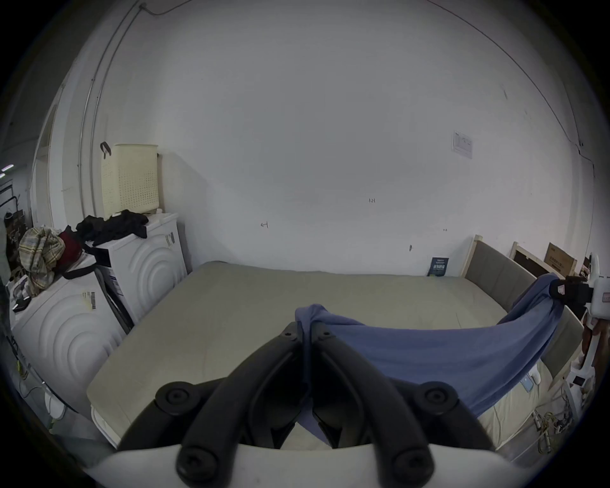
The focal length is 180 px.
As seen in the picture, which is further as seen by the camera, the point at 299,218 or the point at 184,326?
the point at 299,218

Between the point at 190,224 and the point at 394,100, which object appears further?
the point at 190,224

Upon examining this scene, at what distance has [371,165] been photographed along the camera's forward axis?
3.058 feet

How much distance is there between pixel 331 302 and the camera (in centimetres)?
83.8

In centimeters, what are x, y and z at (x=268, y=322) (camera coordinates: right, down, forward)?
(-15.2, 32.2, 69.0)

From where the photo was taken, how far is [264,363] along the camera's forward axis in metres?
0.07

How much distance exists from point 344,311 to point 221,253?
2.970 ft

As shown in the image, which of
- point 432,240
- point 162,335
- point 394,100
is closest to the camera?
point 162,335

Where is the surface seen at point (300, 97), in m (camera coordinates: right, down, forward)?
(-0.027, -0.838, 0.808)

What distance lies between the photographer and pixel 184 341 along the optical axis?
1.724ft

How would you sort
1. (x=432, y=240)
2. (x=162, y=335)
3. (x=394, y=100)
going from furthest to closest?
(x=432, y=240) > (x=394, y=100) > (x=162, y=335)

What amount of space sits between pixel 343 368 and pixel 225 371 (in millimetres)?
598

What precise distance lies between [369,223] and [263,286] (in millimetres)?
719

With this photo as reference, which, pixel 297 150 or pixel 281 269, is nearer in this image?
pixel 297 150

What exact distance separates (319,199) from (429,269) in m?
0.97

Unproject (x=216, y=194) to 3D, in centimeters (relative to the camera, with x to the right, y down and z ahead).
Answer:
(-56.9, -31.9, 104.0)

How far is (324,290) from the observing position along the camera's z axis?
0.93 m

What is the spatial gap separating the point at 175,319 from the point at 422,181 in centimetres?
152.2

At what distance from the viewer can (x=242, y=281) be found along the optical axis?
0.96 metres

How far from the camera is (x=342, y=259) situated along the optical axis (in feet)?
3.78

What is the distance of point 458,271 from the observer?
3.731ft

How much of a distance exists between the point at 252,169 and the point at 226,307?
0.77 meters

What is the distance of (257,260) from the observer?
118.9 cm
